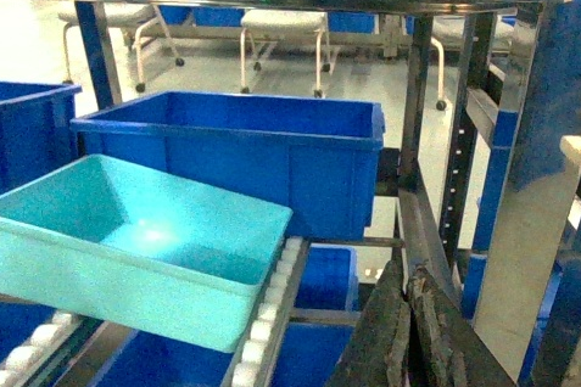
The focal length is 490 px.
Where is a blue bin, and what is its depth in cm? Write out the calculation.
Location: (300, 153)
Edges: (104, 154), (375, 172)
Apparent span = sqrt((375 - 104)^2 + (172 - 154)^2) = 272 px
True span ≈ 42.5 cm
Depth = focal length * true span / apparent span = 490 * 42.5 / 272 = 76.6 cm
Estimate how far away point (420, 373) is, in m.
0.08
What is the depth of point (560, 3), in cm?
20.0
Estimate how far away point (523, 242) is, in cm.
25.9
